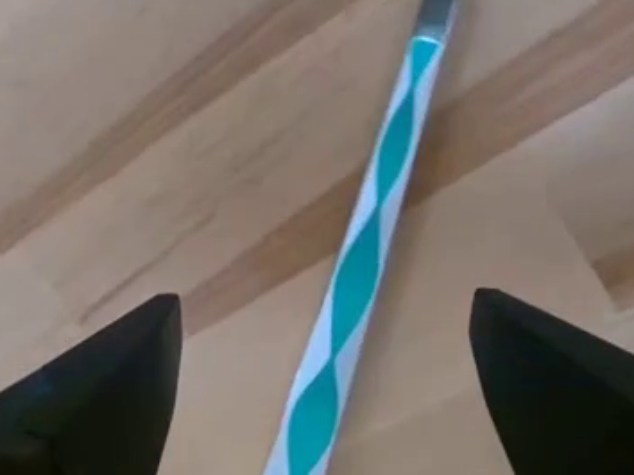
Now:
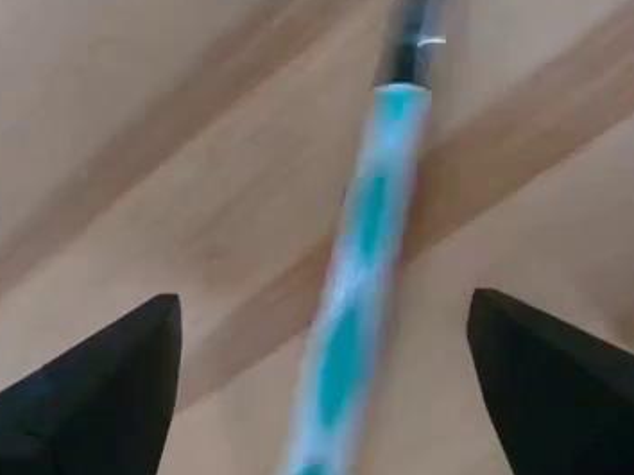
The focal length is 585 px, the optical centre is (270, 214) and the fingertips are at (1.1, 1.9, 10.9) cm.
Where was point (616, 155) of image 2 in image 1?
[614, 113]
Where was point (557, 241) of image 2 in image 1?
[555, 187]
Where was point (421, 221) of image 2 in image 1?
[438, 163]
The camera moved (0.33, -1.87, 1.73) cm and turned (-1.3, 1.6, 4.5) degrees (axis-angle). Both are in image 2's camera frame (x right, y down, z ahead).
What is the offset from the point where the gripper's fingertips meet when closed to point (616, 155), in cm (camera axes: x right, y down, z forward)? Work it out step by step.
Same point in image 1: (614, 113)
Lens distortion: small
Without the rotation = (614, 113) rotated by (1.3, -1.6, -4.5) degrees = (585, 75)
Disparity in y = 75 - 155 = -80 px
Pixels from centre = 75 - 214 = -139 px
Depth = (focal length · move down - pixels from centre · move ahead) / disparity = (585 · (-1.87) - (-139) · 1.73) / (-80) = (-1093.95 - (-240.47)) / (-80) = -853.48 / (-80) = 10.7 cm
Right of the camera = (x - centre x) · depth / focal length = (616 - 270) · 10.7 / 585 = 6.3 cm
Down from the camera = (y - centre y) · depth / focal length = (155 - 214) · 10.7 / 585 = -1.1 cm
Offset = (right, down, depth) - fingertips = (6.3, -1.1, 10.7) - (1.1, 1.9, 10.9) = (5.2, -3.0, -0.2) cm
Would the fingertips close on that exact spot? no
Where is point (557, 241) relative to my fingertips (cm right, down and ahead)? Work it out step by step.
Same point in image 1: (555, 187)
Lens distortion: small
Without the rotation = (555, 187) rotated by (1.3, -1.6, -4.5) degrees = (532, 153)
Disparity in y = 153 - 241 = -88 px
Pixels from centre = 153 - 214 = -61 px
Depth = (focal length · move down - pixels from centre · move ahead) / disparity = (585 · (-1.87) - (-61) · 1.73) / (-88) = (-1093.95 - (-105.53)) / (-88) = -988.42 / (-88) = 11.2 cm
Right of the camera = (x - centre x) · depth / focal length = (557 - 270) · 11.2 / 585 = 5.5 cm
Down from the camera = (y - centre y) · depth / focal length = (241 - 214) · 11.2 / 585 = 0.5 cm
Offset = (right, down, depth) - fingertips = (5.5, 0.5, 11.2) - (1.1, 1.9, 10.9) = (4.4, -1.4, 0.3) cm
Would the fingertips close on that exact spot? maybe
